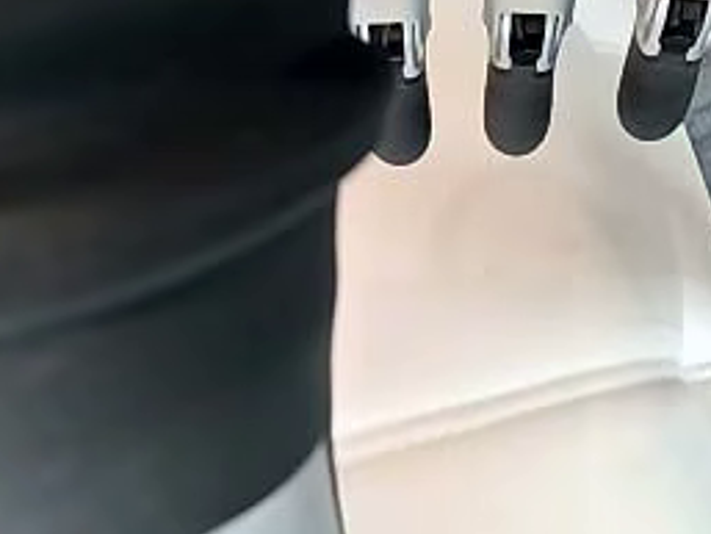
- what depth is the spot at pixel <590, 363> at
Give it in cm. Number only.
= 29.8
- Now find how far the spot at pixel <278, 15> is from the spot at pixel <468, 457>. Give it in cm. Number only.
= 23.8
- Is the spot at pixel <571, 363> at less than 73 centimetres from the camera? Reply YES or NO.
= YES.
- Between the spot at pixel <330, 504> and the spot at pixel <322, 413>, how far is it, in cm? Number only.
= 1.0
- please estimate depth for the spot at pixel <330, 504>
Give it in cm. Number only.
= 7.7
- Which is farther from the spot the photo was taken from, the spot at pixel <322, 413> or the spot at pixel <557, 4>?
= spot at pixel <557, 4>
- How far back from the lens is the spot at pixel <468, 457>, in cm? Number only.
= 27.7
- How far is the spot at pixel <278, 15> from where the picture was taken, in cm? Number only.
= 5.7
